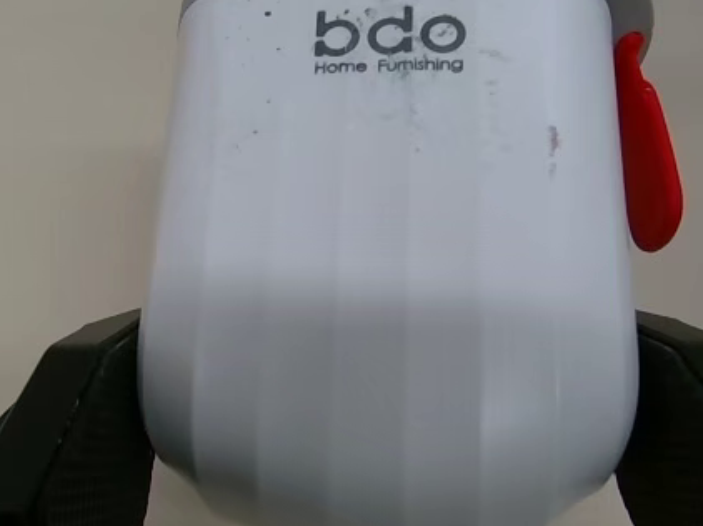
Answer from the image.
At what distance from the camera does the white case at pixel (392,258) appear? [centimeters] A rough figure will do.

7 centimeters

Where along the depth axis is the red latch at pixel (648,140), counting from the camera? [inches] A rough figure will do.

4 inches

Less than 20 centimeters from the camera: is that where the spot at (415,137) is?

yes

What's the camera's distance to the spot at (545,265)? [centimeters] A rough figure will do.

7 centimeters

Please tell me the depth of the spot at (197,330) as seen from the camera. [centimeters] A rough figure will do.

7 centimeters

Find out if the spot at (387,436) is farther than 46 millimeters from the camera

yes

